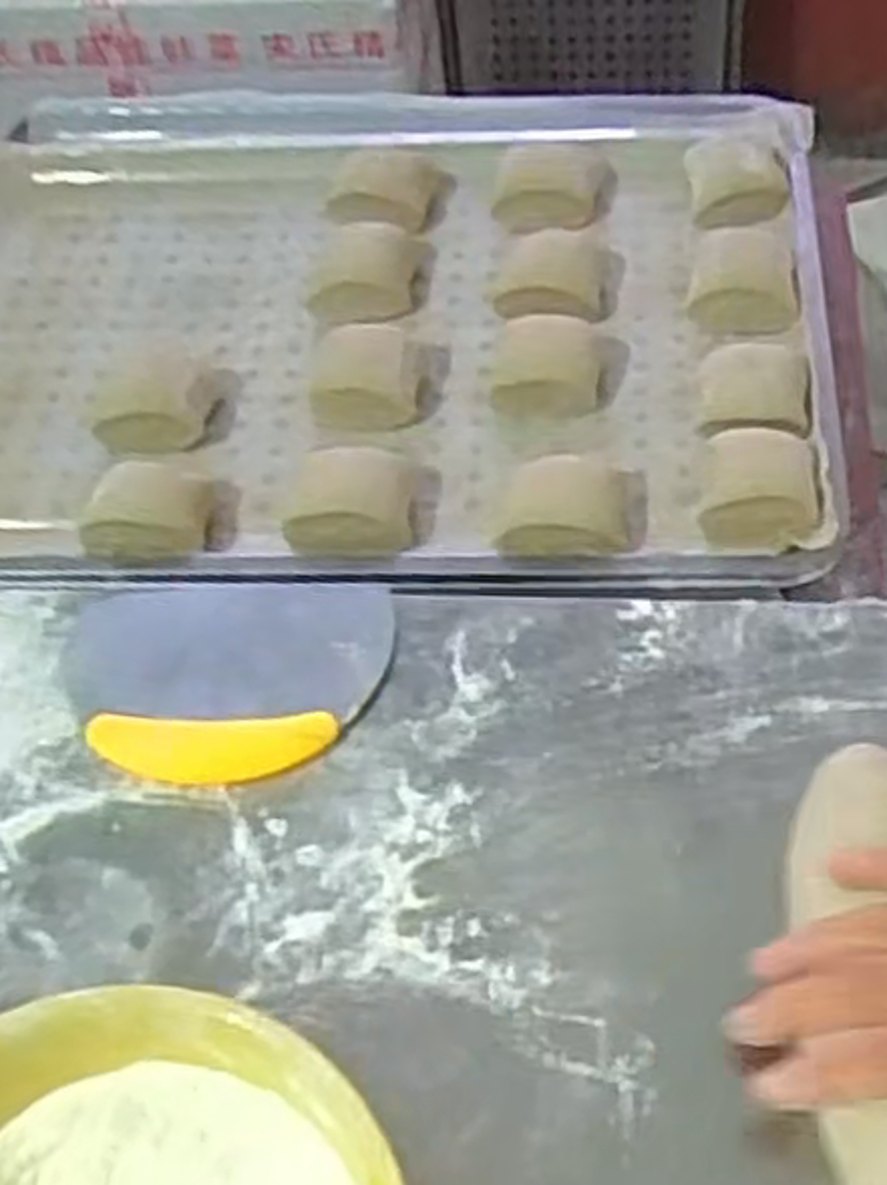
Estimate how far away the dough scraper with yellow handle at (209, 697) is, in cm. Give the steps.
Opposite edges: (62, 660), (393, 660)
Physical size: about 16.0 cm
Size in the image = 393 - 62 = 331 px
Focal length: about 1320 px
Distance = focal length * physical size / size in the image = 1320 * 16.0 / 331 = 63.8 cm
